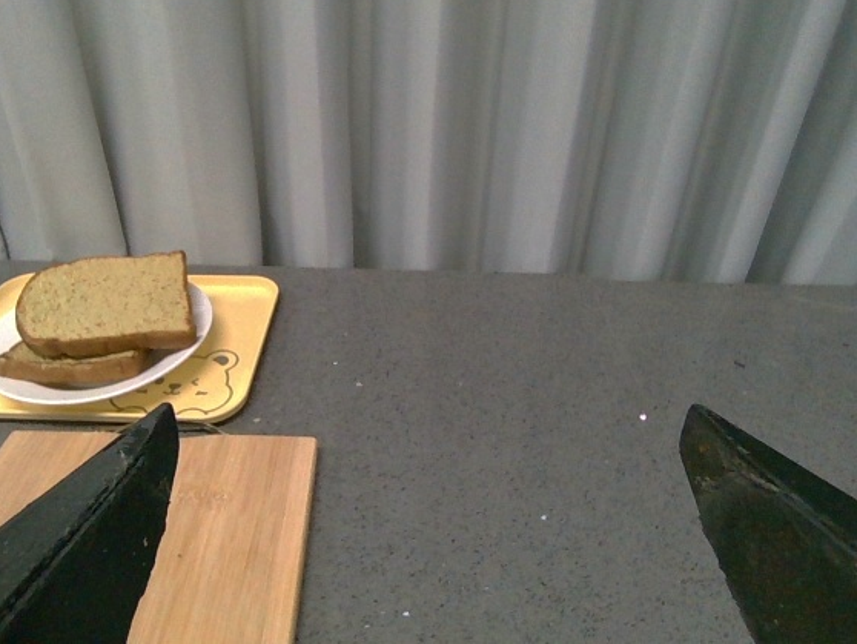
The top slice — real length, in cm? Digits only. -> 14.4
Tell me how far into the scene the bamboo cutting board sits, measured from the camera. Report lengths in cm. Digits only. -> 37.2
